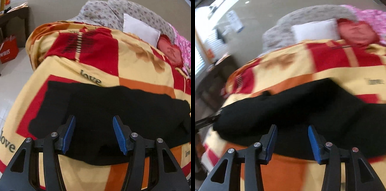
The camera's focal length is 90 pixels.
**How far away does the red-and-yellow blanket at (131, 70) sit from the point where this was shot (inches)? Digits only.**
10.1

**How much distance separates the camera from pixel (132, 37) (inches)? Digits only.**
14.3

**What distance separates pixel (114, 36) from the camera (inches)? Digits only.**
12.4

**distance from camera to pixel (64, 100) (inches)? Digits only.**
5.8

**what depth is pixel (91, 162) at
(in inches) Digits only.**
4.5

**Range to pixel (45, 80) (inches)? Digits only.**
7.3

